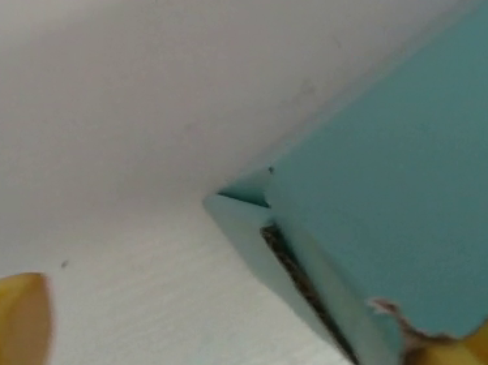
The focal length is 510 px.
Find the gripper displacement, left-right and up-down in the camera view, that aligns it with the smooth teal paper box near <440, 189>. Report lengths in mm. A rough figure will do. Reply in plain English. -> Lining up the fingers on the smooth teal paper box near <440, 189> means moving them 33 millimetres to the right and 28 millimetres up.
Depth to the smooth teal paper box near <440, 189>, please. Report lengths in mm. A rough figure will do. Reply in plain English. -> The camera sees the smooth teal paper box near <440, 189> at a depth of 75 millimetres.
